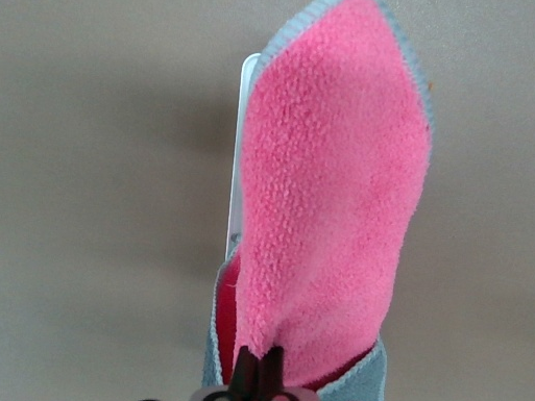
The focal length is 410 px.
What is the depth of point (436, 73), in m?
0.242
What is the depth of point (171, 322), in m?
0.313
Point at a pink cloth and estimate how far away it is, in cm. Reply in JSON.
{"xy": [337, 133], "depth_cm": 15.0}
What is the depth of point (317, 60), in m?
0.141
